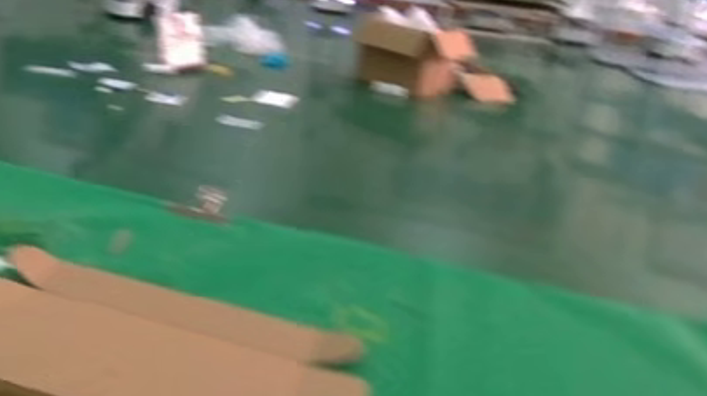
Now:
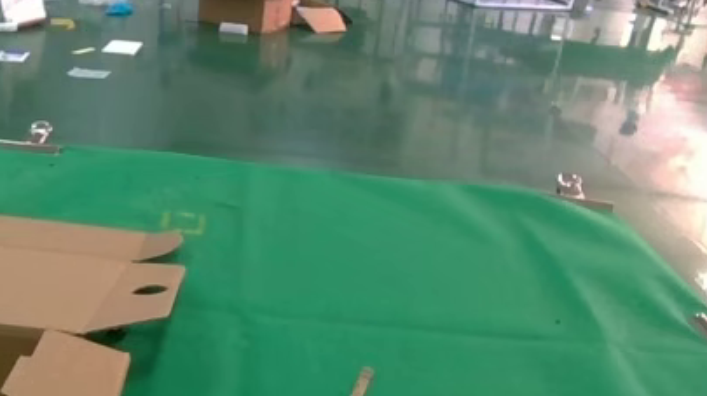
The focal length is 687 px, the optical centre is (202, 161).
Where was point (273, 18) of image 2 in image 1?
[431, 82]
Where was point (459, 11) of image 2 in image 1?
[640, 89]
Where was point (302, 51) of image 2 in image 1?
[458, 118]
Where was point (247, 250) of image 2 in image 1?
[432, 368]
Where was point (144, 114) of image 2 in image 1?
[289, 169]
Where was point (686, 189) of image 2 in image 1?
out of view
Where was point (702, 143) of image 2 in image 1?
out of view
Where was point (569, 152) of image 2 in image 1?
out of view
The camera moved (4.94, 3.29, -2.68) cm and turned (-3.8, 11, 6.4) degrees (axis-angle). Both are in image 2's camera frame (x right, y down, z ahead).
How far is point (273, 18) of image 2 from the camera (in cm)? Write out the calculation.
Same point in image 1: (431, 82)
Lens distortion: small
Corrected for the turn = (431, 82) rotated by (3.8, -11, -6.4) degrees = (281, 23)
Shift in x = 281 - 273 = 8 px, too small to triangulate
Depth by eye ≈ 407.2 cm
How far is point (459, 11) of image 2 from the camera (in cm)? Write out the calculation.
Same point in image 1: (640, 89)
Lens distortion: small
Corrected for the turn = (640, 89) rotated by (3.8, -11, -6.4) degrees = (465, 14)
Shift in x = 465 - 459 = 6 px, too small to triangulate
Depth by eye ≈ 468.2 cm
